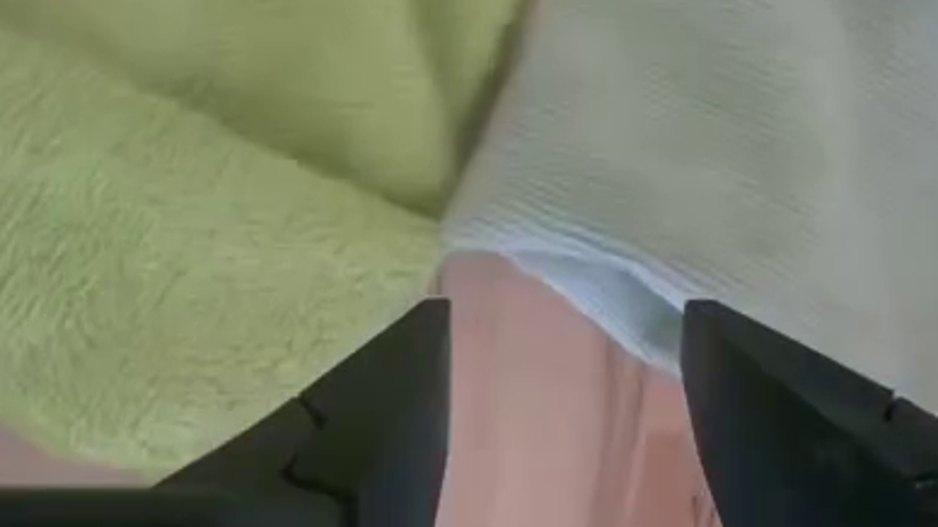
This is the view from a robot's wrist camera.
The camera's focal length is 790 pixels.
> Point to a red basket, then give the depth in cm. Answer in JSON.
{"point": null, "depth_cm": null}
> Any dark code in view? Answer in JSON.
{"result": false}
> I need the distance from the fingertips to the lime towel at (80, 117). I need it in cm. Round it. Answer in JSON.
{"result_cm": 10}
